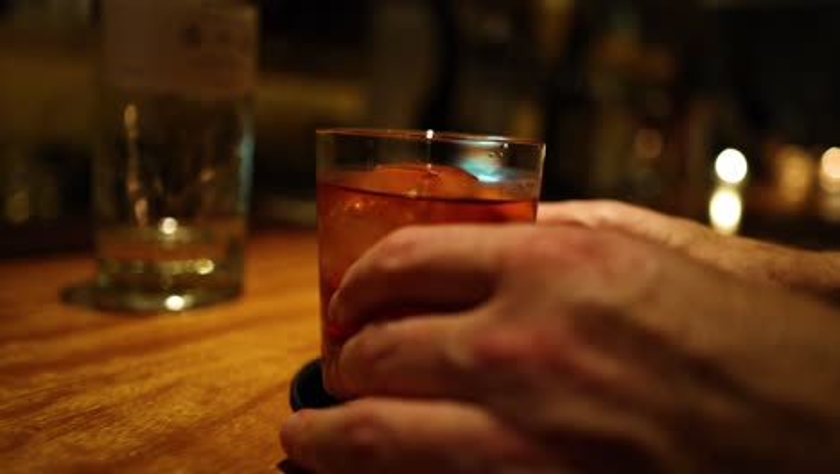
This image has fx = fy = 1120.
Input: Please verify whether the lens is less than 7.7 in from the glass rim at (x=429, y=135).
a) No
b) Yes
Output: a
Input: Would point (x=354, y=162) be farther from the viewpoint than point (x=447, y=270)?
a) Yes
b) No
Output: a
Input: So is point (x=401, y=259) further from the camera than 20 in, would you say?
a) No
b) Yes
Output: a
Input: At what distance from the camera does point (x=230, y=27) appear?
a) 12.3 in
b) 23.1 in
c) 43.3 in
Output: b
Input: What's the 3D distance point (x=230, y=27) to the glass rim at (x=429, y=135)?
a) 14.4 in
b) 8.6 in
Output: b
